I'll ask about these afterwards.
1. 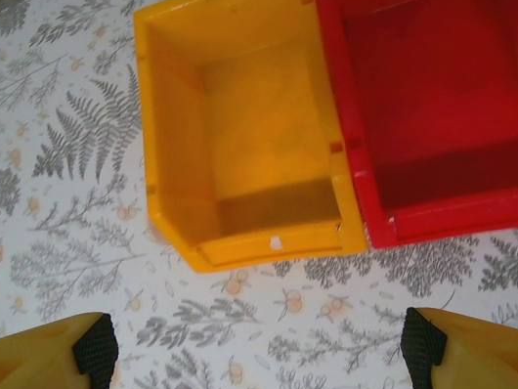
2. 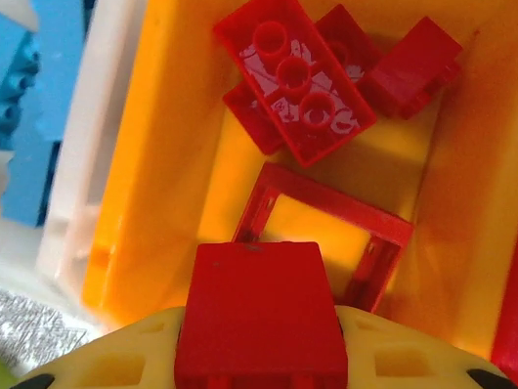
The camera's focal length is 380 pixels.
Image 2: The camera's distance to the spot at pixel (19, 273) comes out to 16.5 cm.
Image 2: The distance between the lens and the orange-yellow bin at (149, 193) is 12.8 cm.
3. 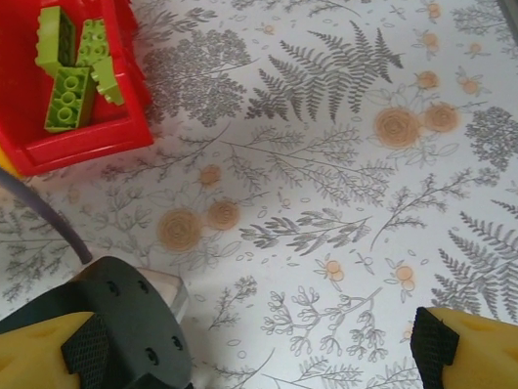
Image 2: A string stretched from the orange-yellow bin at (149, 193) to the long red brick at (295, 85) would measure 6.6 cm.
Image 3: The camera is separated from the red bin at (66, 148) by 32.3 cm.
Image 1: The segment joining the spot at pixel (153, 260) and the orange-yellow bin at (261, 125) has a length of 14.2 cm.
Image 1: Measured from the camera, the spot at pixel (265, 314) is 28.1 cm away.
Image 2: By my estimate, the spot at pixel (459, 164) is 13.2 cm from the camera.
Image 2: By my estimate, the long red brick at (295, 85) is 14.2 cm from the camera.
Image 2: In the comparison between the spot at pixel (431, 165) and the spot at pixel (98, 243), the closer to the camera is the spot at pixel (98, 243).
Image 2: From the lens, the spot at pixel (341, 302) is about 18.1 cm away.
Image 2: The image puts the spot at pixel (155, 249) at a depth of 14.6 cm.
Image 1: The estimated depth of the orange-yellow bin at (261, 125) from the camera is 29.3 cm.
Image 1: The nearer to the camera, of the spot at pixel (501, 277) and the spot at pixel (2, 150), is the spot at pixel (501, 277).
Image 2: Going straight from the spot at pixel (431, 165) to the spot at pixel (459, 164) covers 2.9 cm.
